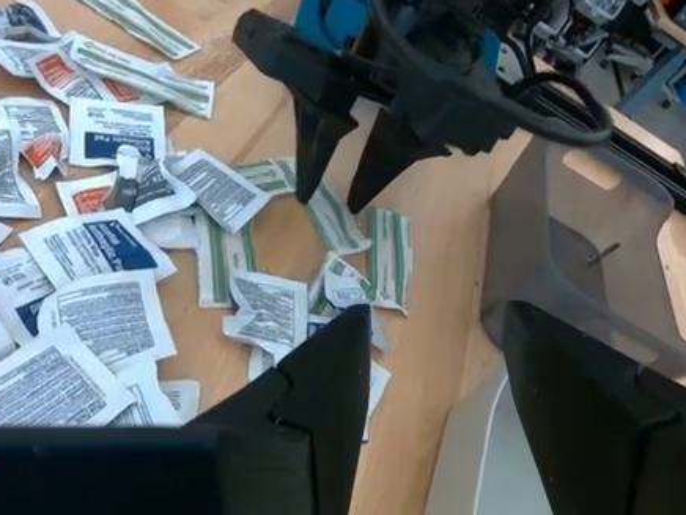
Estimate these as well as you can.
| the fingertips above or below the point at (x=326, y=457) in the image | above |
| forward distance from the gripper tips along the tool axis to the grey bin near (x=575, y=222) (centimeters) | 35.7 |
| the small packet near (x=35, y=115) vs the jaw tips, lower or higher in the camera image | higher |
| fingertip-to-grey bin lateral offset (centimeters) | 16.4 right |
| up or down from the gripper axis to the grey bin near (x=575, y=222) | down |
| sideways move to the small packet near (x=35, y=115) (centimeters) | 20.9 left |
